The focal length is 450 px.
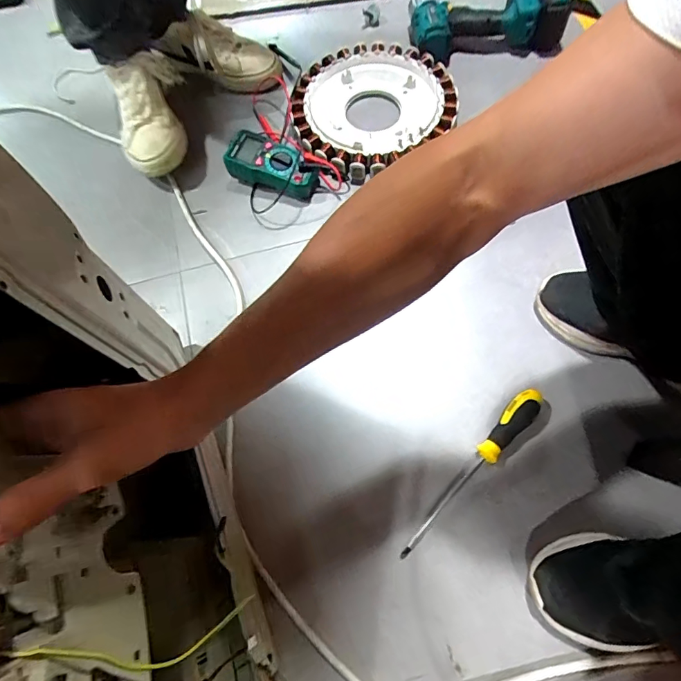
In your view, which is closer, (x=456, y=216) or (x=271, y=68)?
(x=456, y=216)

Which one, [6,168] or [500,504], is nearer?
[6,168]

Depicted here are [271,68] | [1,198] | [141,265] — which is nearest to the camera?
[1,198]

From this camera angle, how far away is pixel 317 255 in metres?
0.27

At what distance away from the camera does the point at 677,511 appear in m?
0.51

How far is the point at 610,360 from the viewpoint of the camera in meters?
0.56

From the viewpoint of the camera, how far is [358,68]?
0.76 meters

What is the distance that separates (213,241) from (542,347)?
0.49 meters

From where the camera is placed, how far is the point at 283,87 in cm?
77.3

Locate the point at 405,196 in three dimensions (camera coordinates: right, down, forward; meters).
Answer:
(0.038, -0.083, 0.259)

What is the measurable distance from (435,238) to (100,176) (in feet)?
2.20

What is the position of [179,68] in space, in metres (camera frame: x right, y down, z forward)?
(-0.279, -0.470, 0.779)

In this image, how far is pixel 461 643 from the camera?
1.569 feet

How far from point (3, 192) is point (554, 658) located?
0.62 metres

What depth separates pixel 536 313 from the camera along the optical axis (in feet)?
1.99

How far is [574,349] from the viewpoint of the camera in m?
0.58

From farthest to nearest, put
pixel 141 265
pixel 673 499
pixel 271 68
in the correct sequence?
1. pixel 271 68
2. pixel 141 265
3. pixel 673 499

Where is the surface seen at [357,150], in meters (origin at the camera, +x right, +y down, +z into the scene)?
(0.026, -0.291, 0.690)

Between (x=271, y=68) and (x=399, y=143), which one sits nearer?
(x=399, y=143)

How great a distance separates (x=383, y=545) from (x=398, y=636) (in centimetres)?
8.9

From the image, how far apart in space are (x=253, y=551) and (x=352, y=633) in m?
0.14

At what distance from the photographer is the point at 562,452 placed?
54.3cm

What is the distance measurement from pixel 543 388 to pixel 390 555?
277 millimetres
